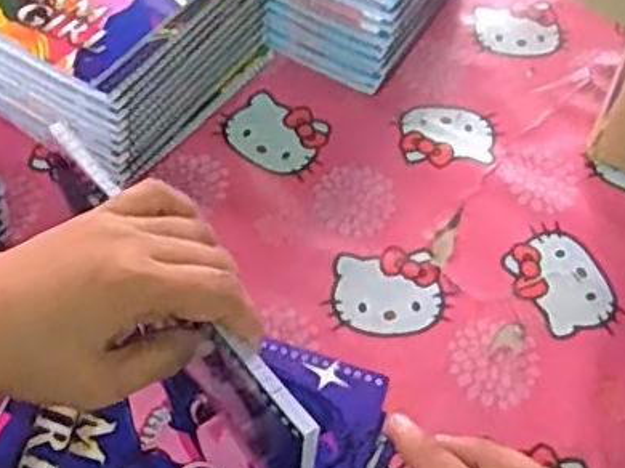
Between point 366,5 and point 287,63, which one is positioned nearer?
point 366,5

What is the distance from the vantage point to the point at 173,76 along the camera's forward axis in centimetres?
66.8

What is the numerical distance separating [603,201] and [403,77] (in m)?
0.19

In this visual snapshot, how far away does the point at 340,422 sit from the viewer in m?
0.52

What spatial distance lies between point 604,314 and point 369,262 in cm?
17.2

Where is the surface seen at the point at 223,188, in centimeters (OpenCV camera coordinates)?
(-7.0, -3.6, 70.3)

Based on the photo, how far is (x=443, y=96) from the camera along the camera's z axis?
78.2 cm

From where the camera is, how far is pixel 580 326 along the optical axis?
666mm

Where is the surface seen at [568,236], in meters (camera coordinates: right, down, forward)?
(0.192, 0.001, 0.706)

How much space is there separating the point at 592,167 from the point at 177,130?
335 mm

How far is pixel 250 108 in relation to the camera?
0.75m

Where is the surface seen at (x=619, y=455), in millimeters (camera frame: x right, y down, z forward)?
(199, 145, 615)

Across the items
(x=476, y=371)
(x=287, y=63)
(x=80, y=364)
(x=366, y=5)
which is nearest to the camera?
(x=80, y=364)

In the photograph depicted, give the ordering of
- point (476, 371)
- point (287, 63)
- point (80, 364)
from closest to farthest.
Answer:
point (80, 364) → point (476, 371) → point (287, 63)

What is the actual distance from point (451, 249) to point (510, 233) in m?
0.05

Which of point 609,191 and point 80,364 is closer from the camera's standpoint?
point 80,364

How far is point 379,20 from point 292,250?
0.20m

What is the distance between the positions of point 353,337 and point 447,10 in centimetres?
35.4

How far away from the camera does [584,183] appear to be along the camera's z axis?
2.421 ft

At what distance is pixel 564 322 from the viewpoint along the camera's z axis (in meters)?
0.67

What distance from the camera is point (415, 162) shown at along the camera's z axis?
73.7cm

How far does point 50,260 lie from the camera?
352 millimetres
